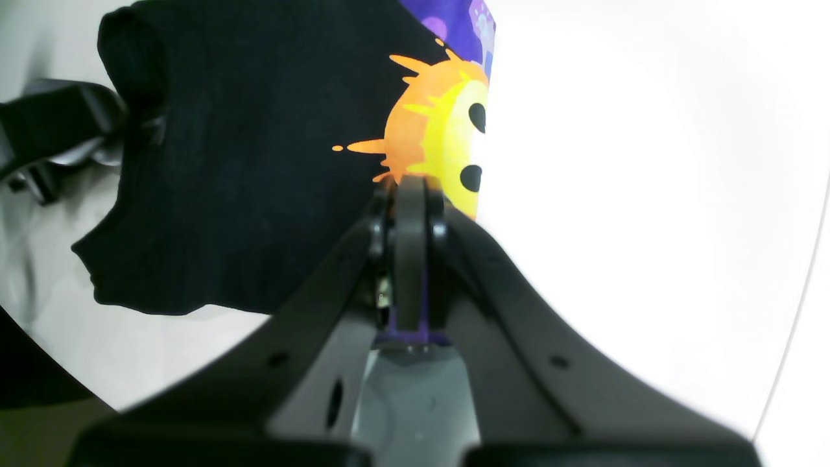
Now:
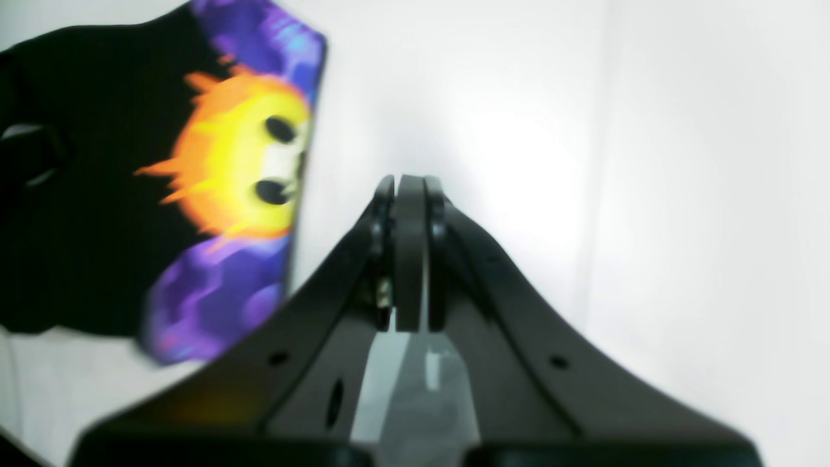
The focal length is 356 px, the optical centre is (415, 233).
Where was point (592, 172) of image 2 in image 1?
[799, 284]
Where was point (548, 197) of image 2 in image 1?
[742, 296]
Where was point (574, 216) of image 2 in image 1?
[765, 325]
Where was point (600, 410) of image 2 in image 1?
on the gripper
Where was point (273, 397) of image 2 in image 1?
on the gripper
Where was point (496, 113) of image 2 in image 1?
[704, 189]
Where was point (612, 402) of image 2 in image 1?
on the gripper
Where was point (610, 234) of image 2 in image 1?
[800, 355]
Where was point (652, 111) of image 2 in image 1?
out of view
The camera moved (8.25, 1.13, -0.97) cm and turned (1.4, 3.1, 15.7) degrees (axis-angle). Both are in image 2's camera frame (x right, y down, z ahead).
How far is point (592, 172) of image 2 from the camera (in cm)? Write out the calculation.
In image 1: (799, 284)
Lens distortion: small
Without the rotation = (799, 284) rotated by (-1.4, -3.1, -15.7) degrees = (760, 192)
Parallax in x = 760 - 592 = 168 px
Pixels from centre = 760 - 415 = 345 px
Depth = (focal length * move right - pixels from centre * move ahead) / parallax = (356 * 8.25 - 345 * (-0.97)) / 168 = (2937 - (-334.65)) / 168 = 3271.65 / 168 = 19.5 cm
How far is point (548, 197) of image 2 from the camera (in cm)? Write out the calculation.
In image 1: (742, 296)
Lens distortion: small
Without the rotation = (742, 296) rotated by (-1.4, -3.1, -15.7) degrees = (714, 217)
Parallax in x = 714 - 548 = 166 px
Pixels from centre = 714 - 415 = 299 px
Depth = (focal length * move right - pixels from centre * move ahead) / parallax = (356 * 8.25 - 299 * (-0.97)) / 166 = (2937 - (-290.03)) / 166 = 3227.03 / 166 = 19.4 cm
